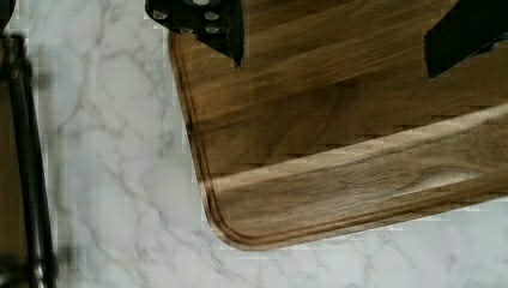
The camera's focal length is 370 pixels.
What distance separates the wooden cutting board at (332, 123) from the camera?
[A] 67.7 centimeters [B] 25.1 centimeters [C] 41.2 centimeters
[C] 41.2 centimeters
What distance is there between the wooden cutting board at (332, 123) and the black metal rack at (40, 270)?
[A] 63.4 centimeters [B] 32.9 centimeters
[B] 32.9 centimeters
